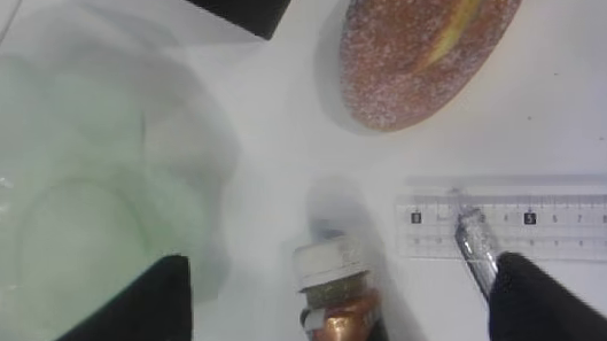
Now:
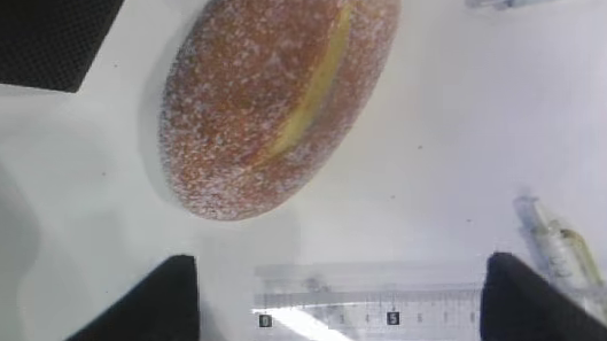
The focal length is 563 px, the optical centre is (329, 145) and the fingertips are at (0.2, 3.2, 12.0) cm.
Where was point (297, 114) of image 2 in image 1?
[450, 30]
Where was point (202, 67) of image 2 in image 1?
out of view
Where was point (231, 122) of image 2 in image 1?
[397, 34]
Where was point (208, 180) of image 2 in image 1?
[376, 87]
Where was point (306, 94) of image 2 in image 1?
[458, 13]
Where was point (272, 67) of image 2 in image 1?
out of view
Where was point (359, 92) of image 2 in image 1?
[503, 8]
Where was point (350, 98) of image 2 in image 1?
[495, 11]
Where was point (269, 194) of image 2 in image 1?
[424, 97]
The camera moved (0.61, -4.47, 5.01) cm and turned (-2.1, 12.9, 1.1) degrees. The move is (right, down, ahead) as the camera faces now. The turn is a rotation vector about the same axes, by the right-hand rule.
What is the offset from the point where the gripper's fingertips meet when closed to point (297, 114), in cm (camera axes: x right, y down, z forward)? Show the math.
Match in image 1: (450, 30)
Lens distortion: small
Without the rotation = (450, 30) rotated by (2.1, -12.9, -1.1) degrees = (319, 10)
Shift in y = 10 - 114 = -104 px
Pixels from centre = 10 - 145 = -135 px
Depth = (focal length · move down - pixels from centre · move ahead) / shift = (563 · (-4.47) - (-135) · 5.01) / (-104) = (-2516.61 - (-676.35)) / (-104) = -1840.26 / (-104) = 17.7 cm
Right of the camera = (x - centre x) · depth / focal length = (297 - 329) · 17.7 / 563 = -1.0 cm
Down from the camera = (y - centre y) · depth / focal length = (114 - 145) · 17.7 / 563 = -1.0 cm
Offset = (right, down, depth) - fingertips = (-1.0, -1.0, 17.7) - (0.2, 3.2, 12.0) = (-1.2, -4.2, 5.7) cm
Between the fingers? no
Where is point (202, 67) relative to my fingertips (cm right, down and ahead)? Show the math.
Match in image 1: out of view, so can't triangulate
Depth ≈ 17.0 cm
Right of the camera = (x - centre x) · depth / focal length = (202 - 329) · 17.0 / 563 = -3.8 cm
Down from the camera = (y - centre y) · depth / focal length = (67 - 145) · 17.0 / 563 = -2.4 cm
Offset = (right, down, depth) - fingertips = (-3.8, -2.4, 17.0) - (0.2, 3.2, 12.0) = (-4.0, -5.6, 5.0) cm
Between the fingers? no
